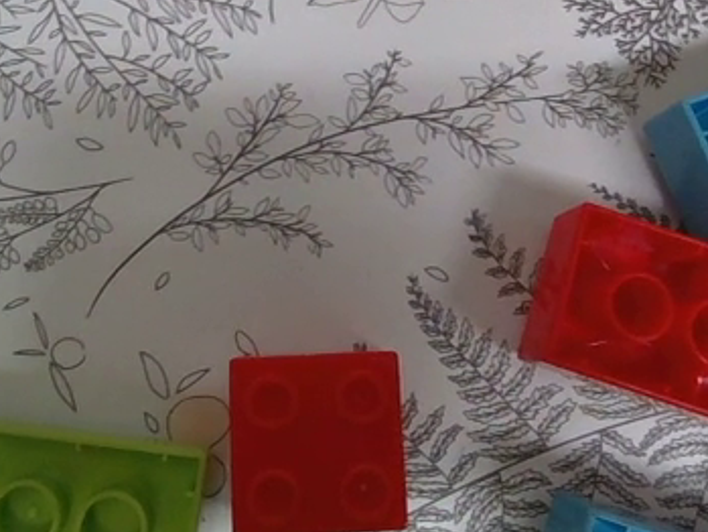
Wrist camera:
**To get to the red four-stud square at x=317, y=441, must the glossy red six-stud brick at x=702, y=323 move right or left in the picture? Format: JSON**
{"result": "left"}

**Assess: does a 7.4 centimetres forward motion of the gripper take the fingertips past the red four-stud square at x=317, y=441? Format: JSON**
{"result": true}

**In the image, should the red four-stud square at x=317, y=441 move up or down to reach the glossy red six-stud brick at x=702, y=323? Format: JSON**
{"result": "up"}

